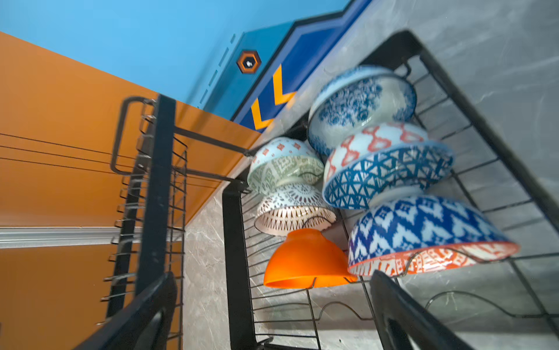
- To grab the bowl at <369, 96>, do I steer left or right?
= right
- Is the dish rack at <276, 318> less than 600 mm from the gripper's fingertips? Write 1 for yes and 0 for no.
= 1
- Along the approach direction, how far is the bowl at <369, 96> past the fingertips in mm?
= 176
